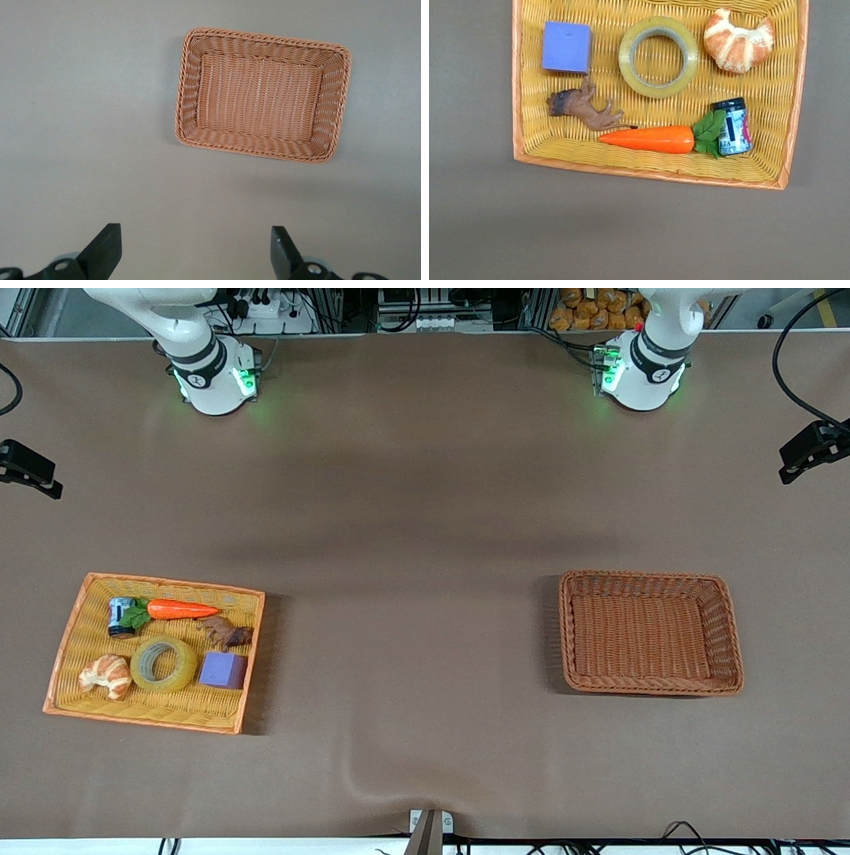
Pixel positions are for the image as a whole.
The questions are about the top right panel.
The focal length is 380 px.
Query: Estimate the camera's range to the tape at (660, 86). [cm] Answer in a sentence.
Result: From the lens, the tape at (660, 86) is about 56.5 cm away.
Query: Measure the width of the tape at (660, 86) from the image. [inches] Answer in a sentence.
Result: The tape at (660, 86) has a width of 4.6 in.
